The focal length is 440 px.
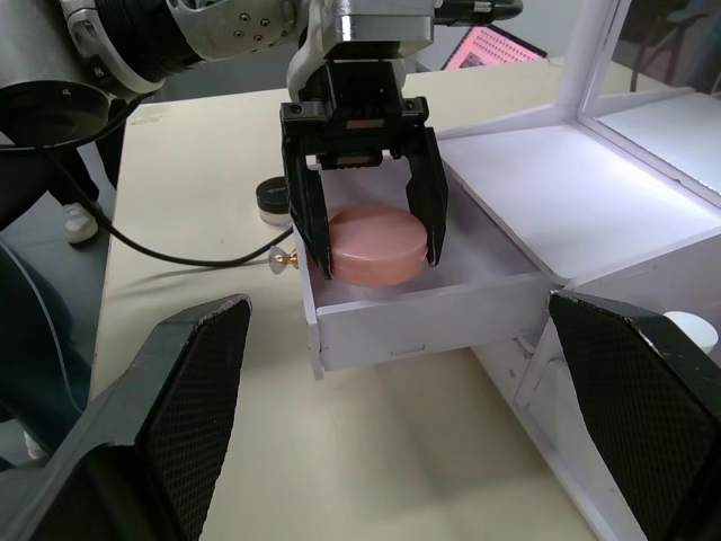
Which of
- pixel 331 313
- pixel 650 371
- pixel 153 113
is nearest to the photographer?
pixel 650 371

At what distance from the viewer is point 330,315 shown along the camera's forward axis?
8.01 inches

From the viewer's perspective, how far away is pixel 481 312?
0.229 meters

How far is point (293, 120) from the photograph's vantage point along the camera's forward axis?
0.211m

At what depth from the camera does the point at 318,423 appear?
286mm

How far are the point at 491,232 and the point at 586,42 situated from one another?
16.0cm

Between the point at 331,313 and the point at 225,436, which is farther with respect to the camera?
the point at 331,313

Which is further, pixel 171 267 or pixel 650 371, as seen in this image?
pixel 171 267

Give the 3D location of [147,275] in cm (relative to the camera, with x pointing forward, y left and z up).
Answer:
(38.7, 18.8, -0.8)

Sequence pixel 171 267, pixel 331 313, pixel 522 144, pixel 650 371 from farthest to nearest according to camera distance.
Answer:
pixel 171 267, pixel 522 144, pixel 331 313, pixel 650 371

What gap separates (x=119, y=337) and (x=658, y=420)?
357 millimetres

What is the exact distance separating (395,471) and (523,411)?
0.291 ft

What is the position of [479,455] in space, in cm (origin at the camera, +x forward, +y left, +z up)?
(27.0, -7.2, -11.6)

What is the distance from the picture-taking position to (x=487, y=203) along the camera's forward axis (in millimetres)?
262

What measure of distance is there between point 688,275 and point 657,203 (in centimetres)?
4.8

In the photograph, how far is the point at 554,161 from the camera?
0.993ft

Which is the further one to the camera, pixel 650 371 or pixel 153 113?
pixel 153 113

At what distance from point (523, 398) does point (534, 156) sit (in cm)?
16.3

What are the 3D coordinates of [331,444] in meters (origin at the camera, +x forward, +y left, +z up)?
(0.275, 0.019, -0.111)

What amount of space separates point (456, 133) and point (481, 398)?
18.7cm

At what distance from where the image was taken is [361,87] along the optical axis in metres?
0.216

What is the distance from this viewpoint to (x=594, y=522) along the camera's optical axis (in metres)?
0.234

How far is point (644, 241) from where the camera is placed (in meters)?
0.235
